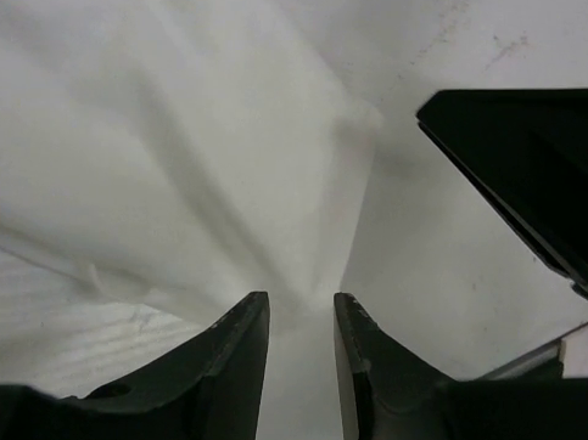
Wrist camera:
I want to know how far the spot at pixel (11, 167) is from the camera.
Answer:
140 millimetres
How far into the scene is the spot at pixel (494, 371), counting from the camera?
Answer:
353 millimetres
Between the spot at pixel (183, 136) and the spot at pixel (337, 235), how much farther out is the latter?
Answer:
54 millimetres
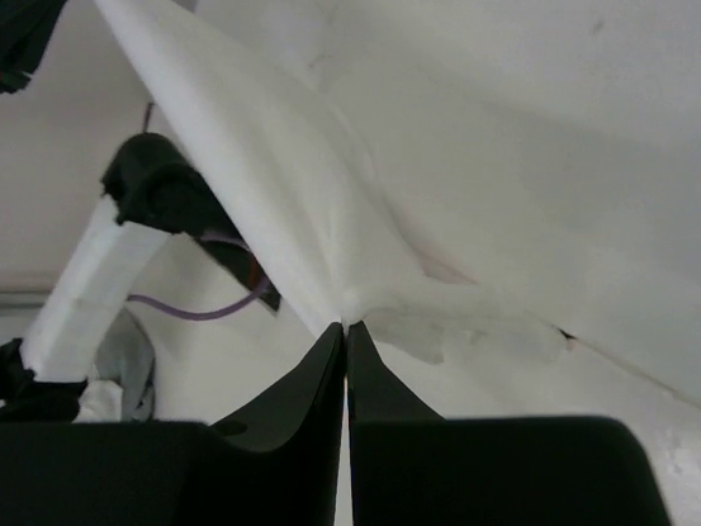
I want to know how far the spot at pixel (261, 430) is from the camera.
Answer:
73 millimetres
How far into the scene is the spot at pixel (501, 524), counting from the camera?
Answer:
29 millimetres
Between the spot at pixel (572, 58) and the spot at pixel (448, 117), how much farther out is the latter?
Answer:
66 millimetres
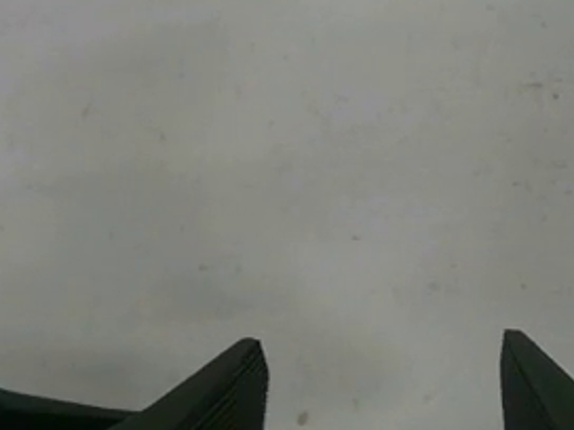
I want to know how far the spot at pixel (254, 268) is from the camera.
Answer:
332 millimetres
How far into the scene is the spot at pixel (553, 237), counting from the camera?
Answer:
257 millimetres
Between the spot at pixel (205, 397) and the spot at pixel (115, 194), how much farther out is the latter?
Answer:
275 millimetres
